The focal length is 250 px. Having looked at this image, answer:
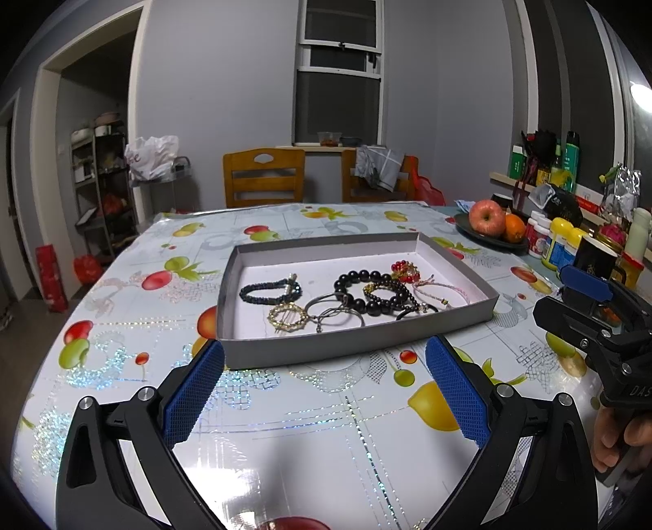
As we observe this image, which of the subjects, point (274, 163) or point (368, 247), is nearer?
point (368, 247)

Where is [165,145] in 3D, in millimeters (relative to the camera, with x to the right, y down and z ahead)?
(-752, -578, 890)

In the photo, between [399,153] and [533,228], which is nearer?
[533,228]

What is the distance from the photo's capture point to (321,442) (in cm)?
14.3

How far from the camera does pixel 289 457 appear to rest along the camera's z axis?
0.130 meters

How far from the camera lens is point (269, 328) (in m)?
0.242

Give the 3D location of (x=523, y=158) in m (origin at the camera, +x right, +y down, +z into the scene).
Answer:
(0.854, -0.483, 0.760)

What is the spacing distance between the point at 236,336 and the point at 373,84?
158.1cm

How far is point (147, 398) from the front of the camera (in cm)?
5.9

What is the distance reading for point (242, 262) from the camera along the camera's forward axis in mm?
346

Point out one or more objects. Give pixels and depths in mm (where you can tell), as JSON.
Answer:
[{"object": "small dark bead bracelet", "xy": [269, 290]}, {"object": "large black bead bracelet", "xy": [369, 292]}, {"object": "pale cord bracelet", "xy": [440, 294]}, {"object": "shallow grey tray", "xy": [285, 353], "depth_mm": 194}, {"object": "gold ring bracelet", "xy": [288, 317]}]

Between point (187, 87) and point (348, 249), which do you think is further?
point (187, 87)

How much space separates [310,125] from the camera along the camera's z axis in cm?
126.9

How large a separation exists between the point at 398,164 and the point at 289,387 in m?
1.270

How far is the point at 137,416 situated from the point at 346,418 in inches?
5.77

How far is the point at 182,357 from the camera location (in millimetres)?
198

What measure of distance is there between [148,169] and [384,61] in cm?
141.4

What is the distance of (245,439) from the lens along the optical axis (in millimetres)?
139
